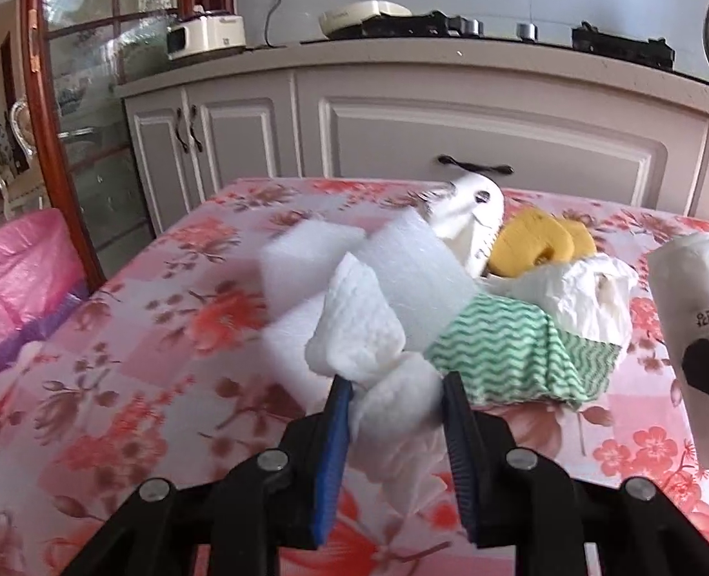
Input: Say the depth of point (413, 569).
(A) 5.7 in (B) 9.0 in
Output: (A) 5.7 in
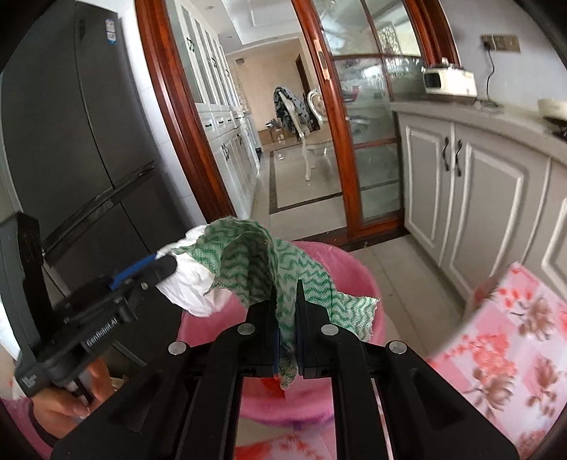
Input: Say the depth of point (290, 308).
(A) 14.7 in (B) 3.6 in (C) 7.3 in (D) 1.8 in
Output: (B) 3.6 in
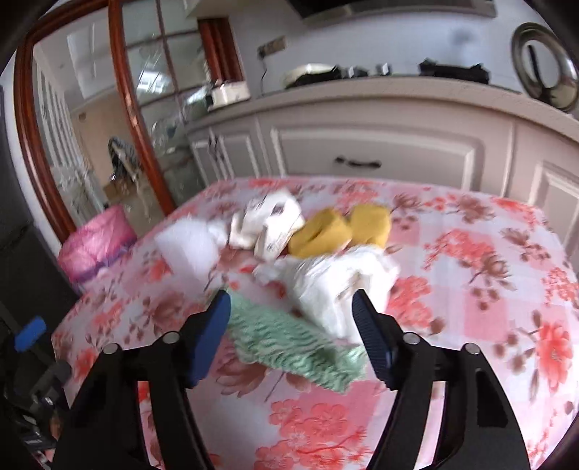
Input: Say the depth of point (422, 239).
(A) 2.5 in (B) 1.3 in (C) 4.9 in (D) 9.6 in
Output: (D) 9.6 in
